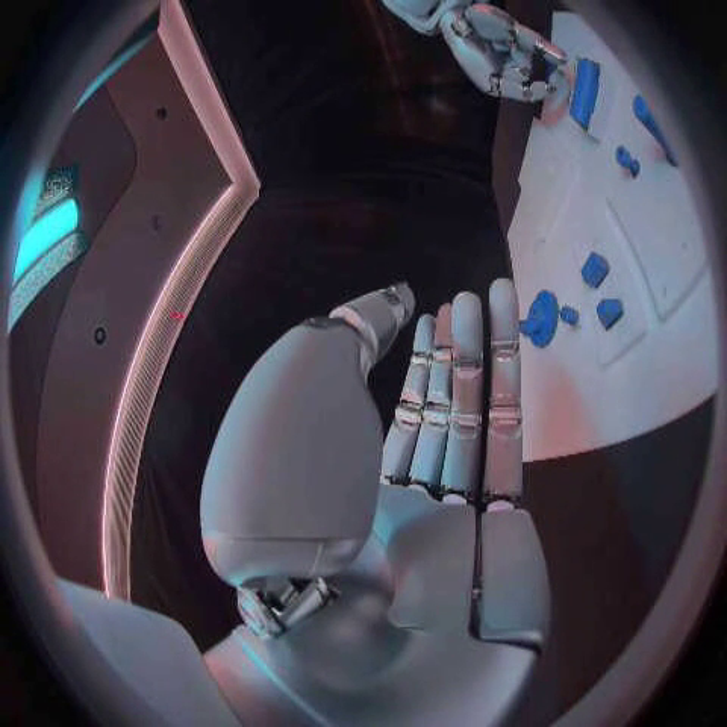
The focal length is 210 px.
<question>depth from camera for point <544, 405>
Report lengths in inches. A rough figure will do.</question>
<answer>8</answer>
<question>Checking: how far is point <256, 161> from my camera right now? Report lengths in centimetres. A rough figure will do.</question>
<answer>145</answer>
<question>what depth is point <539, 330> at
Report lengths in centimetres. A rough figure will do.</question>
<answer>20</answer>
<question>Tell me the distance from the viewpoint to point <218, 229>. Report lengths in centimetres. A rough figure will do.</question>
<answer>134</answer>
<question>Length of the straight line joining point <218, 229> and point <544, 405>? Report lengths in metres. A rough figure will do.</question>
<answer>2.07</answer>
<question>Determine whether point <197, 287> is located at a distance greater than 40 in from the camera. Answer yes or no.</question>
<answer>Yes.</answer>
